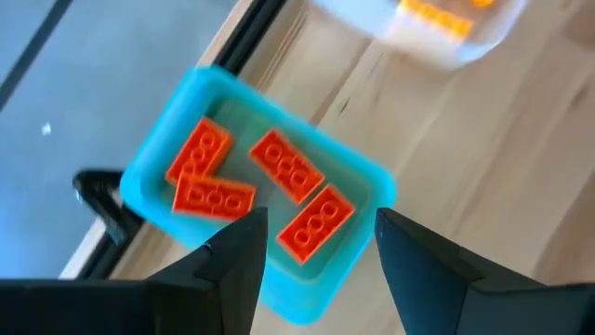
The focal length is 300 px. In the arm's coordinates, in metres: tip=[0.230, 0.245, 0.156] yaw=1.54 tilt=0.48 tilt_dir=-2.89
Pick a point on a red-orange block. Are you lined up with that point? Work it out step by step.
Red-orange block: pixel (327, 212)
Where the gripper would land: (337, 212)
Error right in the picture ~ -0.008 m
Error up in the picture ~ 0.000 m
Picture right, in the arm's axes = (cos(yaw), sin(yaw)) = (cos(1.54), sin(1.54)) = (0.031, 1.000)
Picture up, in the arm's axes = (-sin(yaw), cos(yaw)) = (-1.000, 0.031)
Move = error right * picture right + error up * picture up = -0.008 * (0.031, 1.000) + 0.000 * (-1.000, 0.031) = (0.000, -0.008) m
Target = tip + move = (0.230, 0.245) + (0.000, -0.008) = (0.230, 0.237) m
Distance to move = sqrt(0.000**2 + (-0.008)**2) = 0.008 m
Lined up (within 0.02 m)? 0.008 < 0.02, so yes
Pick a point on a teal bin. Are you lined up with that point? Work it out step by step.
Teal bin: pixel (298, 289)
Where the gripper would land: (337, 212)
Error right in the picture ~ -0.037 m
Error up in the picture ~ -0.071 m
Picture right, in the arm's axes = (cos(yaw), sin(yaw)) = (cos(1.54), sin(1.54)) = (0.031, 1.000)
Picture up, in the arm's axes = (-sin(yaw), cos(yaw)) = (-1.000, 0.031)
Move = error right * picture right + error up * picture up = -0.037 * (0.031, 1.000) + (-0.071) * (-1.000, 0.031) = (0.070, -0.039) m
Target = tip + move = (0.230, 0.245) + (0.070, -0.039) = (0.300, 0.206) m
Distance to move = sqrt(0.070**2 + (-0.039)**2) = 0.080 m
Lined up (within 0.02 m)? 0.080 >= 0.02, so no
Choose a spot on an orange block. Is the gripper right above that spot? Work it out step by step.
Orange block: pixel (207, 145)
Where the gripper would land: (337, 212)
Error right in the picture ~ -0.116 m
Error up in the picture ~ 0.060 m
Picture right, in the arm's axes = (cos(yaw), sin(yaw)) = (cos(1.54), sin(1.54)) = (0.031, 1.000)
Picture up, in the arm's axes = (-sin(yaw), cos(yaw)) = (-1.000, 0.031)
Move = error right * picture right + error up * picture up = -0.116 * (0.031, 1.000) + 0.060 * (-1.000, 0.031) = (-0.064, -0.114) m
Target = tip + move = (0.230, 0.245) + (-0.064, -0.114) = (0.166, 0.131) m
Distance to move = sqrt((-0.064)**2 + (-0.114)**2) = 0.131 m
Lined up (within 0.02 m)? 0.131 >= 0.02, so no
